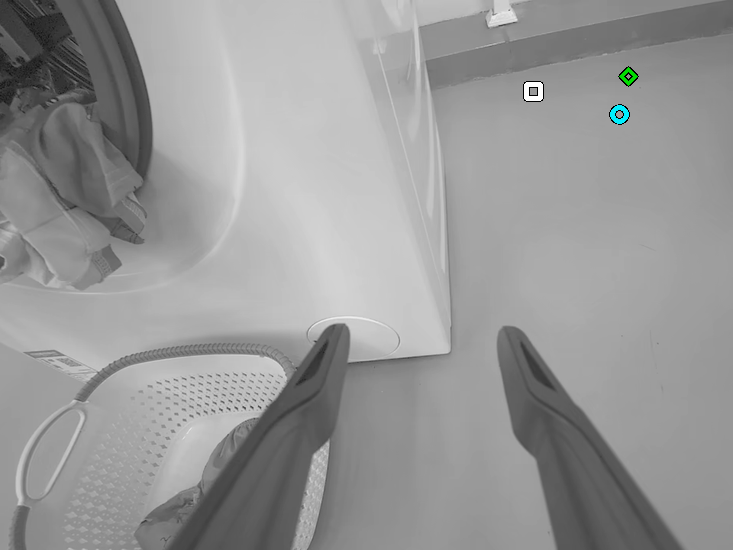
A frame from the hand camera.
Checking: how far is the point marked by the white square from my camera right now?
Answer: About 0.782m.
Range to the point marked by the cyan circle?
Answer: About 0.648m.
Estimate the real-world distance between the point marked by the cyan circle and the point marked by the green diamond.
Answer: About 0.153m.
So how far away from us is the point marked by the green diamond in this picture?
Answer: About 0.715m.
